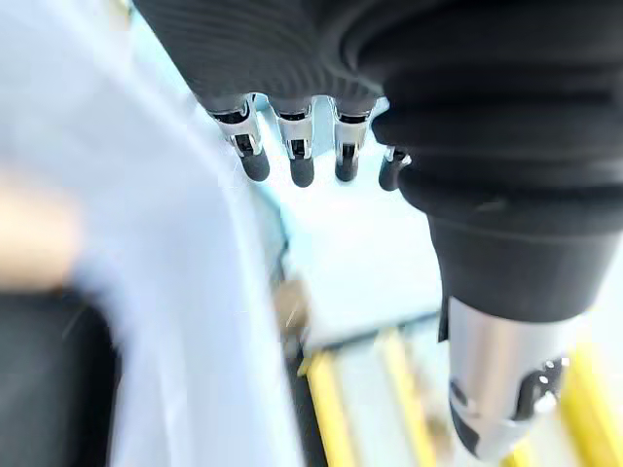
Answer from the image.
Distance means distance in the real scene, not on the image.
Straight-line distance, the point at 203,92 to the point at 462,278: 4 inches.
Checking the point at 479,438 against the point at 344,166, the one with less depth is the point at 479,438.
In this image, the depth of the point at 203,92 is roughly 4 inches.
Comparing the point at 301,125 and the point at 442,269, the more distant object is the point at 301,125.
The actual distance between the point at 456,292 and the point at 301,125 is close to 5 inches.
